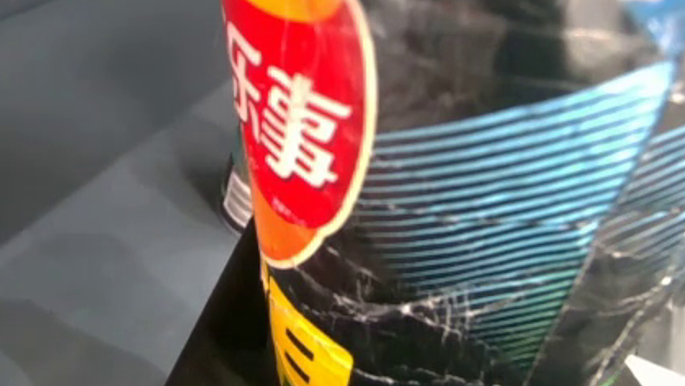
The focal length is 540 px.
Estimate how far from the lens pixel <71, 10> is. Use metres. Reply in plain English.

The estimated depth of pixel <71, 10> from the camera is 0.411 m.

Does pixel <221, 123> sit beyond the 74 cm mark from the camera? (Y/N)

N

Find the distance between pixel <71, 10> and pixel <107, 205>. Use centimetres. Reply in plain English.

Measured point to point, pixel <71, 10> and pixel <107, 205> are 19.7 cm apart.

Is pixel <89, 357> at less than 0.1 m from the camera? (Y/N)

N

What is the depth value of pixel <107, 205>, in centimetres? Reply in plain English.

The estimated depth of pixel <107, 205> from the camera is 30.2 cm.

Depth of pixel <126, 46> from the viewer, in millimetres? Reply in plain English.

The range from the camera to pixel <126, 46> is 404 mm.

